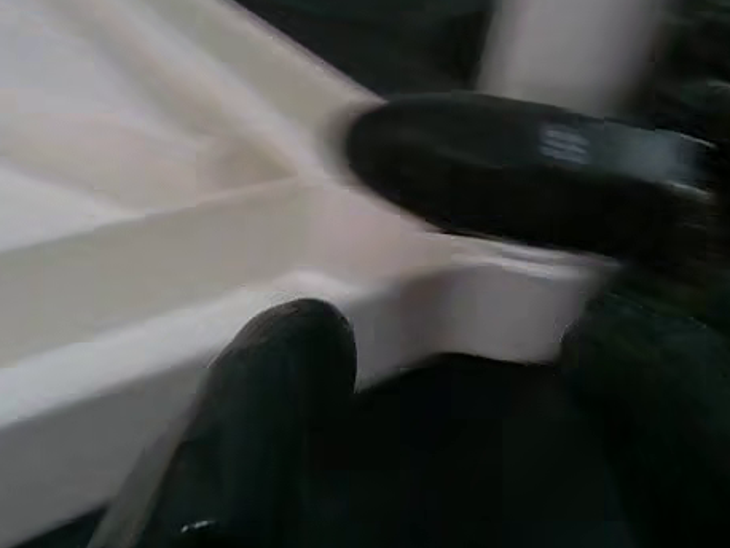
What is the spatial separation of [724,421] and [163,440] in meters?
0.056

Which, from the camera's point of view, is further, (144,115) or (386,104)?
(144,115)

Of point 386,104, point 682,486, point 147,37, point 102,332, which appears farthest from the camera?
point 147,37

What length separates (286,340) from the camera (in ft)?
0.283

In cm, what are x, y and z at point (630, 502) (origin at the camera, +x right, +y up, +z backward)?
(3.3, -2.9, -7.8)

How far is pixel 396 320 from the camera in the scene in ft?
0.521

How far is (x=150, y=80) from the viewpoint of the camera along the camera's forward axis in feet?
0.900

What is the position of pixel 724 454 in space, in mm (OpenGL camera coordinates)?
(35, -17, -59)

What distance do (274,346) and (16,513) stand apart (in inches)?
3.07

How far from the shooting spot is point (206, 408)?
0.226ft

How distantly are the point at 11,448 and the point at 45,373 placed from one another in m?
0.015

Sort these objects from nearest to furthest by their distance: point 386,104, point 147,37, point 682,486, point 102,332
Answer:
point 682,486 < point 386,104 < point 102,332 < point 147,37

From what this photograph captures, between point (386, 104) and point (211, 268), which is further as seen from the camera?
point (211, 268)

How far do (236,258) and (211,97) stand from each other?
120 millimetres

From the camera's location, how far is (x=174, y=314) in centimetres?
15.0

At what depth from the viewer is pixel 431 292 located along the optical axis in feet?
0.525

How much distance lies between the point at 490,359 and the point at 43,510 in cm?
11.0

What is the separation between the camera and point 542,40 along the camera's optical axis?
0.143 metres

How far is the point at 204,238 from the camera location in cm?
15.3

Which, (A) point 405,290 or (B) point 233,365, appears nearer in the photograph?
(B) point 233,365

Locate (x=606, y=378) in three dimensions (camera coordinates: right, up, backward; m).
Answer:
(0.032, -0.014, -0.082)

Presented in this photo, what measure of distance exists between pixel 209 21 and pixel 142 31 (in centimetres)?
3.1

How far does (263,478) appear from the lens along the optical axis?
63mm
